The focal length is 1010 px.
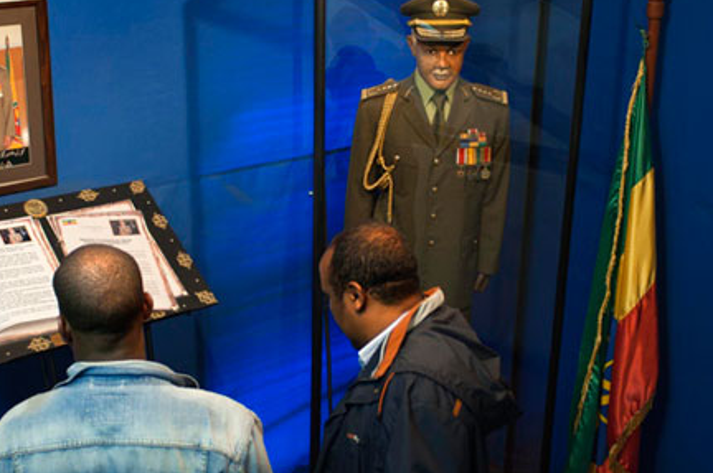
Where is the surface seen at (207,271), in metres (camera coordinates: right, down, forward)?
(-0.59, 0.14, 4.02)

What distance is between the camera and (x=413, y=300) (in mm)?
2592

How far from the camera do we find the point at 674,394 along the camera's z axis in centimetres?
363

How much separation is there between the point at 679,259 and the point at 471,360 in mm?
1294

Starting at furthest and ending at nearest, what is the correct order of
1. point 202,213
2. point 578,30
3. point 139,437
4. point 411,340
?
point 202,213 → point 578,30 → point 411,340 → point 139,437

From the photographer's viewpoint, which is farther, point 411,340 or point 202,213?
point 202,213

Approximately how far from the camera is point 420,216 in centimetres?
348

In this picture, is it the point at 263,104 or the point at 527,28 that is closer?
the point at 527,28

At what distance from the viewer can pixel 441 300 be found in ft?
8.56

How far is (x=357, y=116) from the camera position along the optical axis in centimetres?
342

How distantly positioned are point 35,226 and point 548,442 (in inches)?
78.5

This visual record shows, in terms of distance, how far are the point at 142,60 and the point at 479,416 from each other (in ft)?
6.08

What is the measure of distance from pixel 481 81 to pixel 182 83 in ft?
3.64

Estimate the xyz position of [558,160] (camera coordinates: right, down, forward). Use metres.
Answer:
(0.67, -0.25, 3.40)

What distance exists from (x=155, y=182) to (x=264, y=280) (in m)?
0.71

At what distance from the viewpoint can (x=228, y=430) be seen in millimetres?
2139

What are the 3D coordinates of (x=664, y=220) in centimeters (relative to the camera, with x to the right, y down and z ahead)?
(105, -6, 352)

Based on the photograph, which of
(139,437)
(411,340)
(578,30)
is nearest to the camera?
(139,437)

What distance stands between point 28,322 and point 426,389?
1337 mm

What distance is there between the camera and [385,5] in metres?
3.22

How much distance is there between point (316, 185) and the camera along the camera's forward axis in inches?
132

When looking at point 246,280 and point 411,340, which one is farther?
point 246,280

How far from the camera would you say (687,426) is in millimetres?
3602
